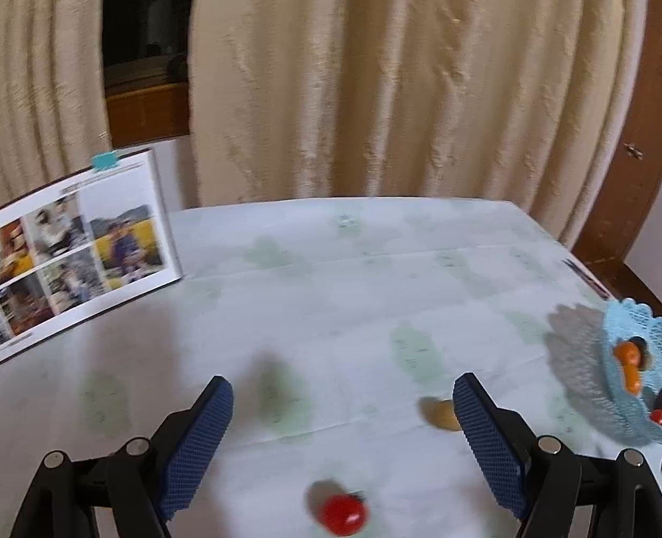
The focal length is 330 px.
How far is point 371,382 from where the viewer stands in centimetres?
25.3

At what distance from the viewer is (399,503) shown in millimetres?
174

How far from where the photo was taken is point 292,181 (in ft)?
1.95

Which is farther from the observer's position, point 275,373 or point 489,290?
point 489,290

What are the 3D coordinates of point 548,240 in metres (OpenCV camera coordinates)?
(0.384, -0.057, 0.487)

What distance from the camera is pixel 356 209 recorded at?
449 mm

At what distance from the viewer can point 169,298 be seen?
1.000 ft

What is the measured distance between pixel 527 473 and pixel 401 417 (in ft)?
0.60

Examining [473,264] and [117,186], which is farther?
[473,264]

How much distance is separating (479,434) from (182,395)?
0.729ft

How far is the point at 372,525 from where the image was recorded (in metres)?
0.16

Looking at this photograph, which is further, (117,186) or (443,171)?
(443,171)

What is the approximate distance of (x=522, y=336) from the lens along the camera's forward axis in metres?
0.30

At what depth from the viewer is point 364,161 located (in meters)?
0.62

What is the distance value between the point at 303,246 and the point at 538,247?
0.38 metres

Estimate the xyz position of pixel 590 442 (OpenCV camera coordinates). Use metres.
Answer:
(0.240, 0.156, 0.197)

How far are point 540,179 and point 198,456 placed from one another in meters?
1.00

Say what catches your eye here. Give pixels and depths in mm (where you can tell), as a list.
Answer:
- white tablecloth [347, 280]: 349 mm
- little red tomato [344, 514]: 150 mm
- small tan fruit [440, 413]: 218 mm
- photo book [54, 259]
